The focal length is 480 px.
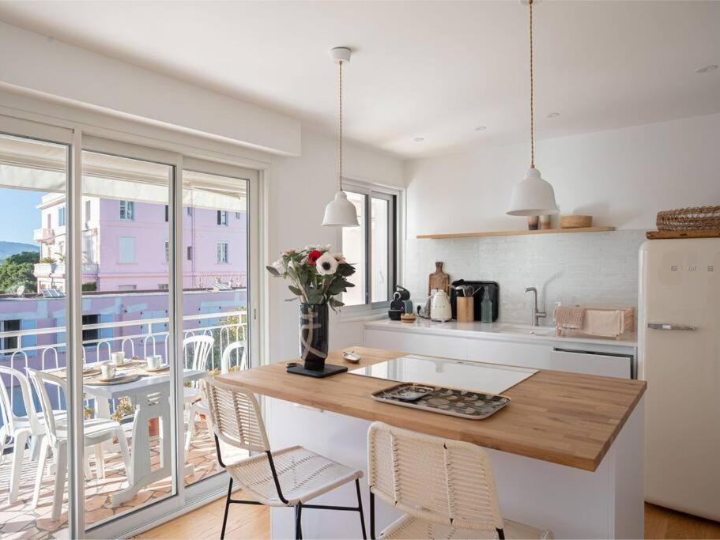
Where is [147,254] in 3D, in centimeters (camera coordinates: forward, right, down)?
(285, -126, -9)

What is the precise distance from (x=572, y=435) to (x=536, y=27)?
5.76 feet

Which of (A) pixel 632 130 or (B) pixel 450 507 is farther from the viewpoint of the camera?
(A) pixel 632 130

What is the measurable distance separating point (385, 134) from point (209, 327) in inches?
80.2

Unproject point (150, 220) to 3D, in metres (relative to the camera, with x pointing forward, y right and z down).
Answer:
(2.88, -1.25, -0.29)

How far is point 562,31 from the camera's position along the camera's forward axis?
2194 millimetres

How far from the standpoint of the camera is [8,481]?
231 cm

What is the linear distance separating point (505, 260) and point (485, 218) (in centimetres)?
43

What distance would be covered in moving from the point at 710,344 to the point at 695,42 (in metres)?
1.62

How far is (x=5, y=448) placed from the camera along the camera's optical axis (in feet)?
7.54

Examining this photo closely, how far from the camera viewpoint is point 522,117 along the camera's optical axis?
3477mm

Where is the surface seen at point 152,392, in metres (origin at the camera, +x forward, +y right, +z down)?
(2.90, -1.24, 0.74)

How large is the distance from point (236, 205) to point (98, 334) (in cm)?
123

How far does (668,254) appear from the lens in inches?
114

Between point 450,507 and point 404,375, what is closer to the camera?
point 450,507

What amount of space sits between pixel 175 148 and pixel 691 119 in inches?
140

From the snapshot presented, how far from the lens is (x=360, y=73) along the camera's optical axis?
266cm

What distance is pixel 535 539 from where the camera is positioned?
1449 millimetres

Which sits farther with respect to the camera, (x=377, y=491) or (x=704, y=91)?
(x=704, y=91)

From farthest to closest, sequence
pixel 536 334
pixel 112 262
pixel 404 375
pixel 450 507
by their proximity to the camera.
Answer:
pixel 536 334 > pixel 112 262 > pixel 404 375 > pixel 450 507

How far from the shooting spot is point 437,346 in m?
3.97

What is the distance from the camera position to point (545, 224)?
3.97 meters

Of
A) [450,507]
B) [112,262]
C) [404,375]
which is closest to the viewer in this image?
[450,507]
